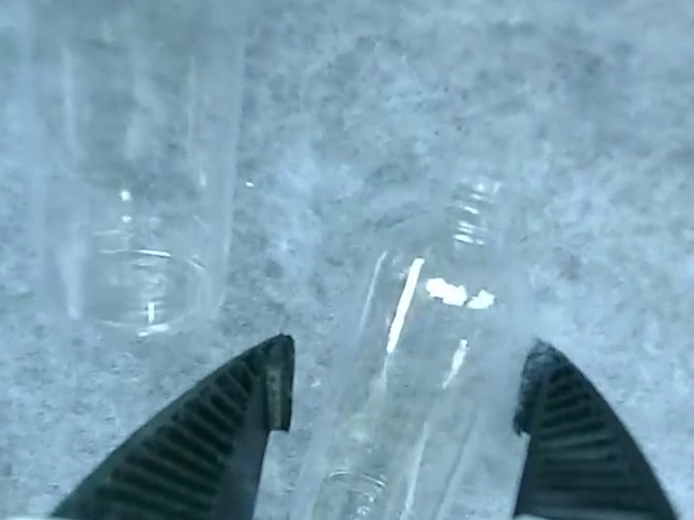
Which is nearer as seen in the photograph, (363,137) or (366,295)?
(363,137)

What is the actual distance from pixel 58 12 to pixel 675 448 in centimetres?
21.1

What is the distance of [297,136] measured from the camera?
0.144 metres

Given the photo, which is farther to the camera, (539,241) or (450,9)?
(539,241)

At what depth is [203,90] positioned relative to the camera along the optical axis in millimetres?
139

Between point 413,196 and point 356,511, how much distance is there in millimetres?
114

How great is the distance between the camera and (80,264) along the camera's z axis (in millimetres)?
160

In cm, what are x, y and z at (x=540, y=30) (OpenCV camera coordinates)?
(4.3, -5.1, 13.2)

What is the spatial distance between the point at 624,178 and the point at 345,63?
0.246ft

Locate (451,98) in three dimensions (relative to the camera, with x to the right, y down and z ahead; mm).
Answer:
(25, -38, 139)

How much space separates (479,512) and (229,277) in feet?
0.387

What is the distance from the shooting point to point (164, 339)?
6.75 inches

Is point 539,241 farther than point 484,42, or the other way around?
point 539,241

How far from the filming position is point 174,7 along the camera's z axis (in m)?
0.130

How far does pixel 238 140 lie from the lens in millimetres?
144

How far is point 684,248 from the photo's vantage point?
6.18 inches

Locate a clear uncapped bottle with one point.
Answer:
(407, 375)

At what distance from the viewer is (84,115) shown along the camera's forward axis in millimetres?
141
